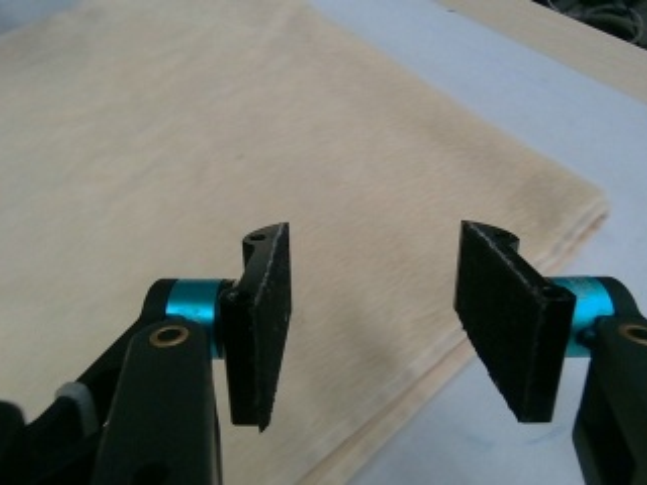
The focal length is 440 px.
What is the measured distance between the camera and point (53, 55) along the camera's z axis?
30.2cm

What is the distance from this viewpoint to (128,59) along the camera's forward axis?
11.52 inches

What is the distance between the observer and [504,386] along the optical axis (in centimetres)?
8.2

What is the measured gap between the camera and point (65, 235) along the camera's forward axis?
0.215 metres

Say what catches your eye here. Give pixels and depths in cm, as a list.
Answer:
- towel [207,142]: 24.3 cm

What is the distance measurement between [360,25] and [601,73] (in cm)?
15.2

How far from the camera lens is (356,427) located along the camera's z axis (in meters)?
0.157

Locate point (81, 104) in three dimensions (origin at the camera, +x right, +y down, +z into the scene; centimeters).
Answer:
(-14.8, -8.5, 26.9)

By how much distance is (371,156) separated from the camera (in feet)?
0.748

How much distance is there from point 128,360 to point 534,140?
8.85 inches

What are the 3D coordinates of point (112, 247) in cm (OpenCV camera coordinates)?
(-10.0, 0.2, 20.9)

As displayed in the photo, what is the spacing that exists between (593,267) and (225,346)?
0.170 meters

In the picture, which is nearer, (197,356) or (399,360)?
(197,356)

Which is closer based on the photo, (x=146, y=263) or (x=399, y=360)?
(x=399, y=360)

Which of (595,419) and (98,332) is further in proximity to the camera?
(98,332)

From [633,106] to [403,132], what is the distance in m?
0.126

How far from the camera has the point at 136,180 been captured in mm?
231

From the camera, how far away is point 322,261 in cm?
19.6
